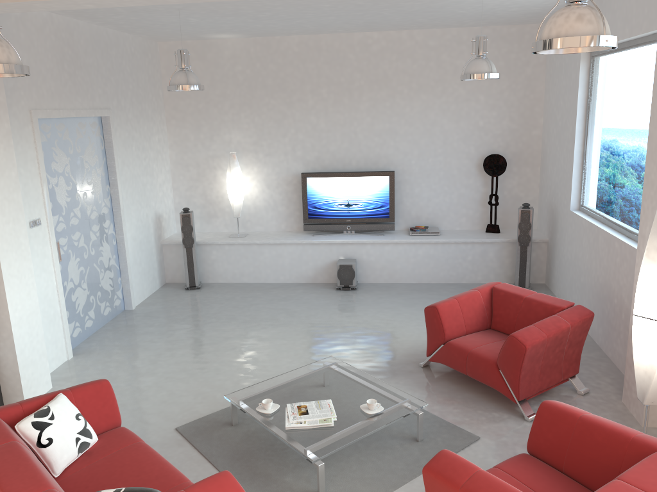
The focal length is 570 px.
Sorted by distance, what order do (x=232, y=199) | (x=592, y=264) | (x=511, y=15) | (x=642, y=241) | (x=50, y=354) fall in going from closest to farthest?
(x=642, y=241)
(x=50, y=354)
(x=592, y=264)
(x=511, y=15)
(x=232, y=199)

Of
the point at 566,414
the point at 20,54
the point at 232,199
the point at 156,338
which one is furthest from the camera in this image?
the point at 232,199

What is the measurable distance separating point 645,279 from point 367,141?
5.15m

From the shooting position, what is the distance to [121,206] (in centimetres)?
713

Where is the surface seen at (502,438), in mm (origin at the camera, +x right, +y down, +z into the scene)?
(1314, 1460, 4307)

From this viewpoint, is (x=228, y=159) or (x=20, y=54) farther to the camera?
(x=228, y=159)

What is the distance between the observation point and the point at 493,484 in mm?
2721

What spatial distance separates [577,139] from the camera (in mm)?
6599

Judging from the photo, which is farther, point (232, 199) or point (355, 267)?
point (232, 199)

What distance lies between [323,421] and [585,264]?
3783 millimetres

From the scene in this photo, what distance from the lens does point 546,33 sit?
267 cm

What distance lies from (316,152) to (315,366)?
14.0ft

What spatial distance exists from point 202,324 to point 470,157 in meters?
4.43

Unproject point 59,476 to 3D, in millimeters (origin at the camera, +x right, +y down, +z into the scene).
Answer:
(-1618, 1394, 3428)

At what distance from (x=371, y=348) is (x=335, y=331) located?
61 cm

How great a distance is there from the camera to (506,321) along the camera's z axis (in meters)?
5.32

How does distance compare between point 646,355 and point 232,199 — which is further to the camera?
point 232,199

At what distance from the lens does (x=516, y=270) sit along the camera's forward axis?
7.64 m

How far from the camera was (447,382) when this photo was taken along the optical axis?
520 centimetres

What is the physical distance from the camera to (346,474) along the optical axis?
12.9 feet

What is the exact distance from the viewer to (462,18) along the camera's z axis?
7.04 meters

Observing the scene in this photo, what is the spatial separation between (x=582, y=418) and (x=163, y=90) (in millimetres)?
7311

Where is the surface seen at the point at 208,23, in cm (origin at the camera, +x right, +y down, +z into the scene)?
(-142, -264, 673)
